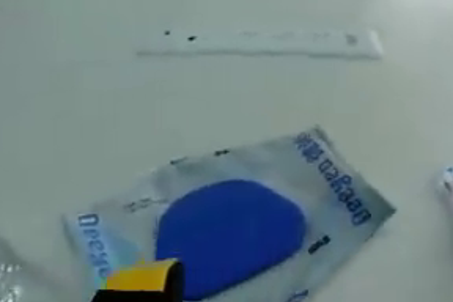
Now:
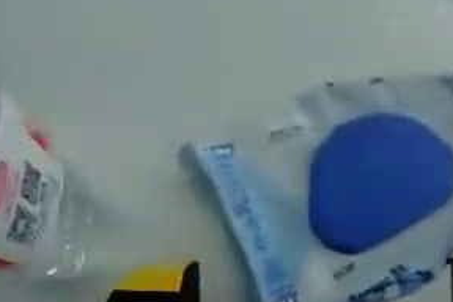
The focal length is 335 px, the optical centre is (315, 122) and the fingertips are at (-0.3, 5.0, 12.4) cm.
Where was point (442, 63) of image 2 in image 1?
[304, 123]
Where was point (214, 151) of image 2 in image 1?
[81, 220]
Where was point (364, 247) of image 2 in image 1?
[202, 296]
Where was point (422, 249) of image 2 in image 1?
[260, 299]
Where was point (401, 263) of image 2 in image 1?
out of view
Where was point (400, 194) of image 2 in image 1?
[240, 249]
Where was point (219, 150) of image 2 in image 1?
[85, 219]
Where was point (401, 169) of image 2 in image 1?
[238, 228]
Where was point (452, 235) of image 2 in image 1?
[292, 286]
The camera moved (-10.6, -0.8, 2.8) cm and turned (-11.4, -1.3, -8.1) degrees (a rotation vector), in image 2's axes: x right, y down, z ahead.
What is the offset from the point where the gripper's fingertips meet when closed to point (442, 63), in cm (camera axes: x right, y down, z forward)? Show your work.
Same point in image 1: (304, 123)
Lens distortion: small
Without the rotation = (304, 123) rotated by (11.4, 1.3, 8.1) degrees = (316, 55)
Parallax in x = 316 - 442 = -126 px
Pixels from centre = 316 - 315 = 1 px
Depth = (focal length * move right - pixels from centre * move ahead) / parallax = (335 * (-10.6) - 1 * 2.8) / (-126) = (-3551 - 2.8) / (-126) = -3553.8 / (-126) = 28.2 cm
Right of the camera ≈ 11.4 cm
Down from the camera ≈ -5.3 cm
From the fingertips = (right, down, depth) - fingertips = (11.4, -5.3, 28.2) - (-0.3, 5.0, 12.4) = (11.7, -10.3, 15.8) cm
Between the fingers? no
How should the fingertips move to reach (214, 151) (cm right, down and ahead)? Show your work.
Same point in image 1: (81, 220)
Lens distortion: too large to triangulate
Estimated depth ≈ 15.8 cm
Right of the camera = (x - centre x) * depth / focal length = (214 - 315) * 15.8 / 335 = -4.8 cm
Down from the camera = (y - centre y) * depth / focal length = (151 - 122) * 15.8 / 335 = 1.4 cm
From the fingertips = (right, down, depth) - fingertips = (-4.8, 1.4, 15.8) - (-0.3, 5.0, 12.4) = (-4.5, -3.6, 3.4) cm
Between the fingers? no
